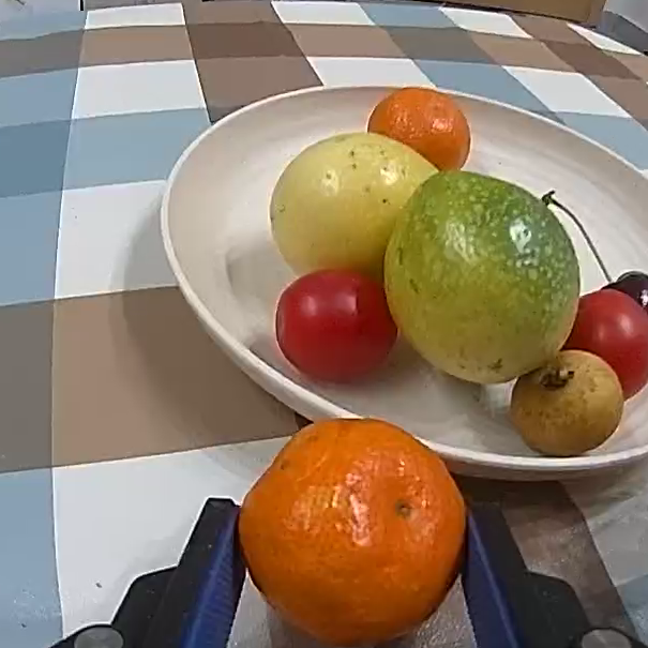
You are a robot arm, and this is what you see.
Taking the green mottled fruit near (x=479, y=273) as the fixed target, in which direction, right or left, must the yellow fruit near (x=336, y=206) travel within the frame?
right
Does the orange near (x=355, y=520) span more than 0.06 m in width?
No
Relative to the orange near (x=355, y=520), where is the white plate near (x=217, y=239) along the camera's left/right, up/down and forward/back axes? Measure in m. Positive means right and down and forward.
-0.045, -0.064, 0.110
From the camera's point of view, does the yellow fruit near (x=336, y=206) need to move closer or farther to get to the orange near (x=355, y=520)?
closer
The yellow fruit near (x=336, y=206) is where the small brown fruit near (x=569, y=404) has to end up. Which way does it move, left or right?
left
